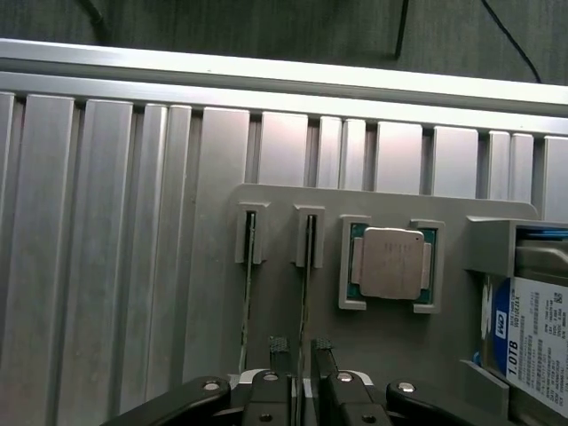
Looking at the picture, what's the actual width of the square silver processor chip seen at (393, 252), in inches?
Around 1.5 in.
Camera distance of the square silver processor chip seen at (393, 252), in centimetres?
Around 21.5 cm.
